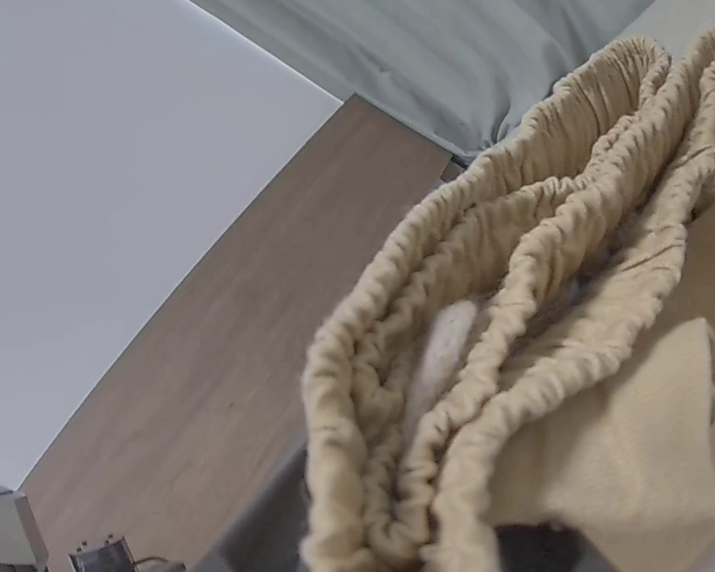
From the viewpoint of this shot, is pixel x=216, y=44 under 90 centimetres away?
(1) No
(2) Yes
1
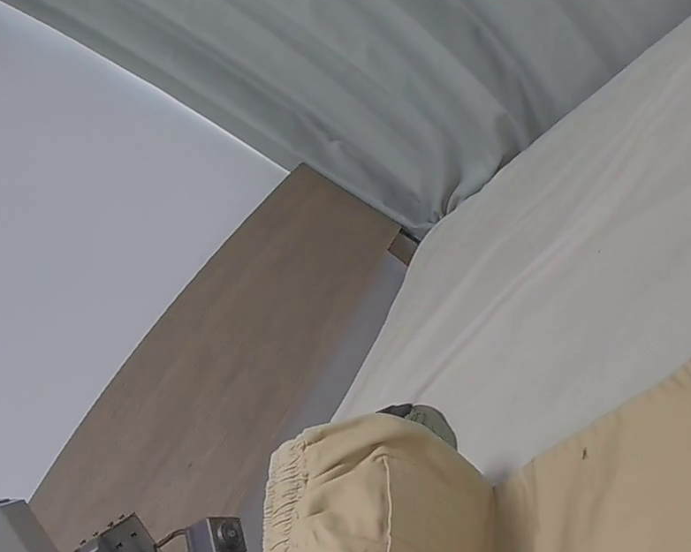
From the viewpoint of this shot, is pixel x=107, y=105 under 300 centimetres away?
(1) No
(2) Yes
2
